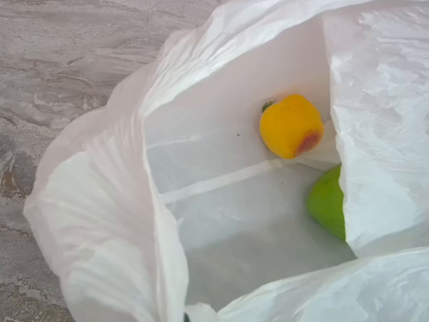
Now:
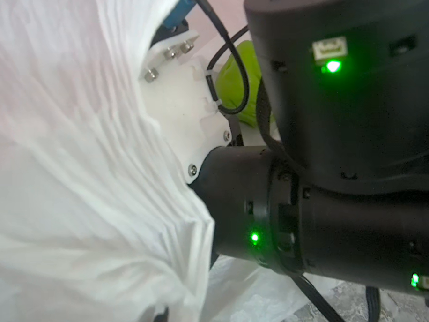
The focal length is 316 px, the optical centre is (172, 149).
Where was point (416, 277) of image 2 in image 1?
moved
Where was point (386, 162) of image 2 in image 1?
moved
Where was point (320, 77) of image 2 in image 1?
moved
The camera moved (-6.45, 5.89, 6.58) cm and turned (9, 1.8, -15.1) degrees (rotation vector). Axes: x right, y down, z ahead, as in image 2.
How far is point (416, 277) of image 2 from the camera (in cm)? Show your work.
Match in image 1: it moved, so can't triangulate
Estimated depth ≈ 10.9 cm
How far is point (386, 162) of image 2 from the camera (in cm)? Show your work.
Match in image 1: it moved, so can't triangulate
Estimated depth ≈ 9.4 cm
